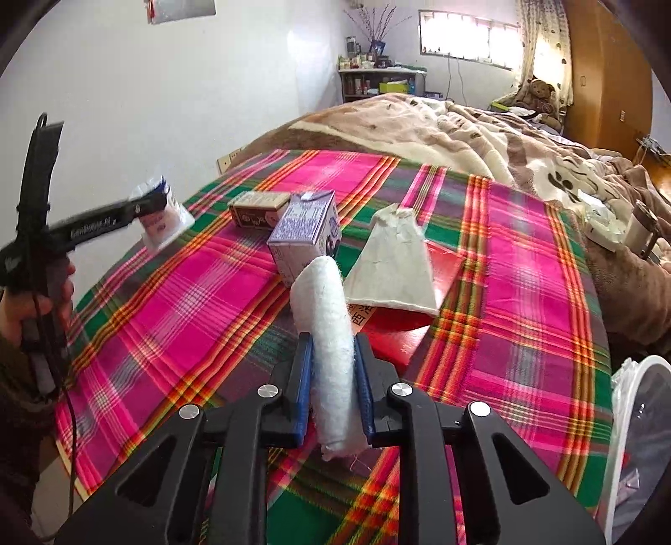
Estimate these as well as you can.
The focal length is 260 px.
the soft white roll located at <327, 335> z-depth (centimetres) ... 10.9
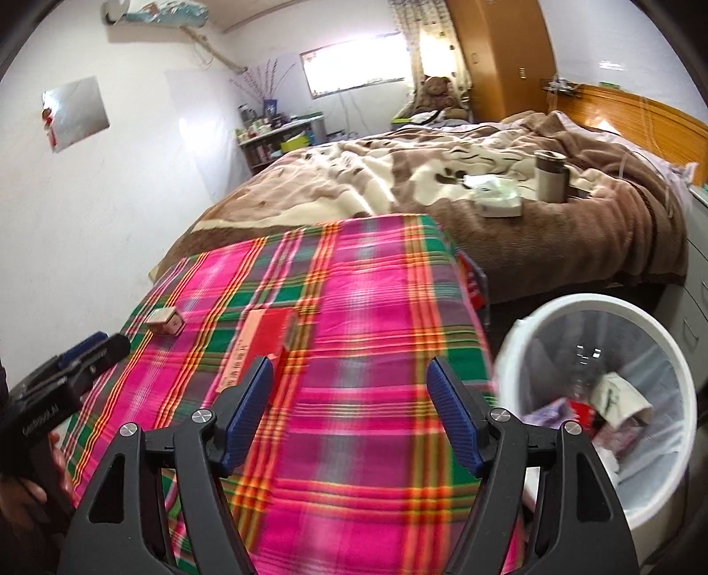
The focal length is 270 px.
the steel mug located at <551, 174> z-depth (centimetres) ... 46.3
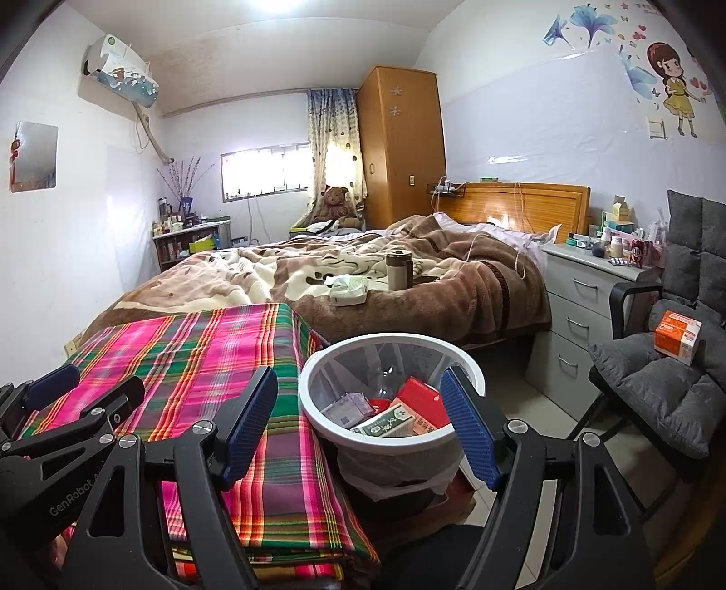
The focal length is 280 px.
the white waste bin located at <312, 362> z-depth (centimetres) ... 38.7
